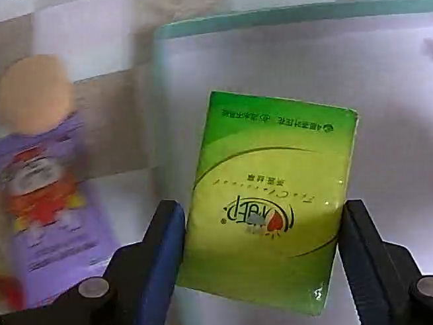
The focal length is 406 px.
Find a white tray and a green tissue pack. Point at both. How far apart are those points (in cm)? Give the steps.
White tray: pixel (391, 5), depth ≈ 23.2 cm
Green tissue pack: pixel (269, 197), depth ≈ 11.5 cm
Gap across the image ≈ 11.7 cm
Depth gap = 23.2 - 11.5 = 11.7 cm
Total distance = √(gap across the image² + depth gap²) = √(11.7² + 11.7²) = 16.5 cm
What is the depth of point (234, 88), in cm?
22.8
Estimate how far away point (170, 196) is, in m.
0.21
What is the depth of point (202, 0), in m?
0.25
